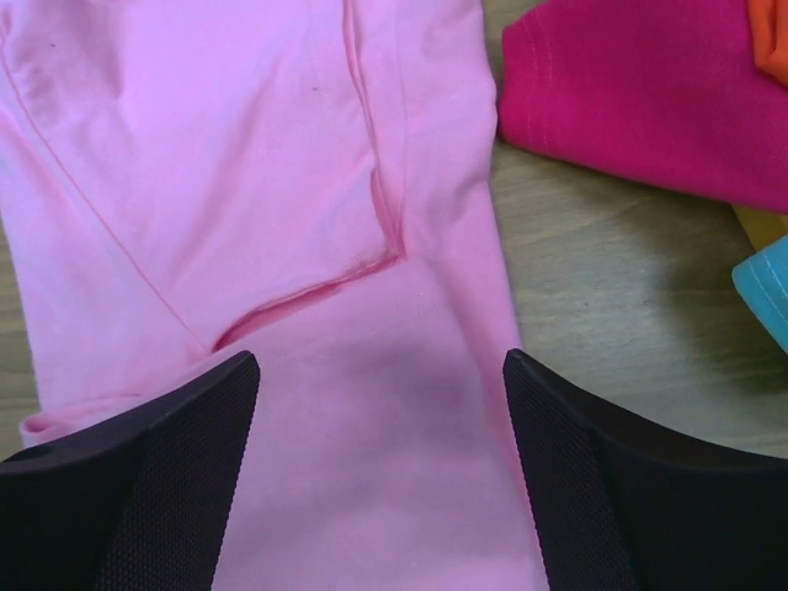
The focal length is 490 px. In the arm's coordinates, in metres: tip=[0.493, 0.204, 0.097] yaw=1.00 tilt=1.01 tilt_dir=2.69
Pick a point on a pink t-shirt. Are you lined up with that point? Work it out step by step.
Pink t-shirt: pixel (234, 175)
Spot straight below the gripper: (412, 361)
Gap right in the image ≈ -0.091 m
Gap up in the image ≈ 0.096 m
Image right, in the arm's axes = (cos(yaw), sin(yaw)) = (cos(1.00), sin(1.00)) = (0.540, 0.841)
Image up, in the arm's axes = (-sin(yaw), cos(yaw)) = (-0.841, 0.540)
Move = gap right × image right + gap up × image up = -0.091 × (0.540, 0.841) + 0.096 × (-0.841, 0.540) = (-0.130, -0.025) m
Target = tip + move = (0.493, 0.204) + (-0.130, -0.025) = (0.363, 0.179) m
Distance to move = √((-0.130)² + (-0.025)²) = 0.132 m
Lined up (within 0.02 m)? 0.132 ≥ 0.02, so no
